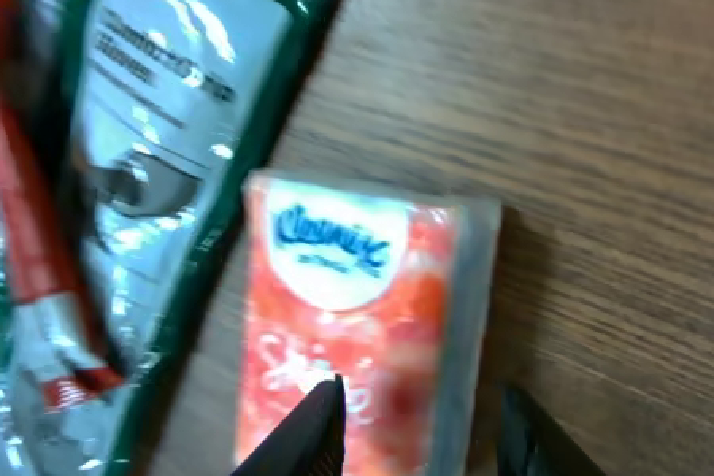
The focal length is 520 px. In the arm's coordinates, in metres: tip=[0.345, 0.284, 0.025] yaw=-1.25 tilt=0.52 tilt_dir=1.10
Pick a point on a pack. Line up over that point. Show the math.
Pack: pixel (354, 297)
Spot straight below the gripper: (440, 382)
Gap right in the image: about -0.017 m
Gap up in the image: about 0.017 m
Image right, in the arm's axes = (cos(yaw), sin(yaw)) = (cos(-1.25), sin(-1.25)) = (0.315, -0.949)
Image up, in the arm's axes = (-sin(yaw), cos(yaw)) = (0.949, 0.315)
Move = gap right * image right + gap up * image up = -0.017 * (0.315, -0.949) + 0.017 * (0.949, 0.315) = (0.011, 0.021) m
Target = tip + move = (0.345, 0.284) + (0.011, 0.021) = (0.356, 0.305) m
Distance to move = sqrt(0.011^2 + 0.021^2) = 0.024 m
Lined up already (within 0.02 m)? 0.024 >= 0.02, so no
